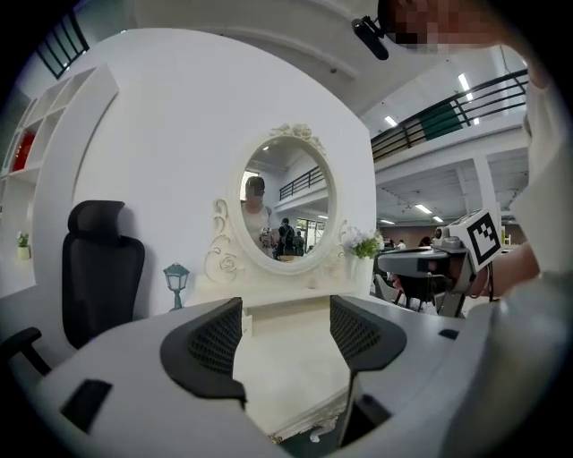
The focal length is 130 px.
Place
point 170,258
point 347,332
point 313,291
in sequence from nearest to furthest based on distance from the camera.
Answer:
point 347,332 < point 170,258 < point 313,291

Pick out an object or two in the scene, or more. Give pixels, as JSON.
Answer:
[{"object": "mirror", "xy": [288, 201]}]

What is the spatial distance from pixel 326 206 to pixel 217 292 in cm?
63.7

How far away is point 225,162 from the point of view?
0.455m

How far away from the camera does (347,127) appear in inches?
30.33

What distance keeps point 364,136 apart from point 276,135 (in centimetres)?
82.9

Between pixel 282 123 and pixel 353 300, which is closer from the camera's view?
pixel 353 300

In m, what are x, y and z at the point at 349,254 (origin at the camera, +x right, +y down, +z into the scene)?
(0.345, 0.140, 0.692)

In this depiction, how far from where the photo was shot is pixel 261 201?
1.801 feet

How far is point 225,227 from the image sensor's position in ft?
1.494

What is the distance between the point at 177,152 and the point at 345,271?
3.081 ft

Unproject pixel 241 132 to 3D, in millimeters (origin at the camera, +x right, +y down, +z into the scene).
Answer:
(-188, -401, 477)

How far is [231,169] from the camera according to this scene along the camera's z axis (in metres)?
0.465

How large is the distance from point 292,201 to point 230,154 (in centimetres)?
33.2

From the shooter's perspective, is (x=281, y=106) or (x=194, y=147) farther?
(x=281, y=106)

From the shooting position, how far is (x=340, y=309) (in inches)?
3.02

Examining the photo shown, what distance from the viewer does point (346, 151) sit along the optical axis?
0.729 m

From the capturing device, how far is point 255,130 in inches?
19.65
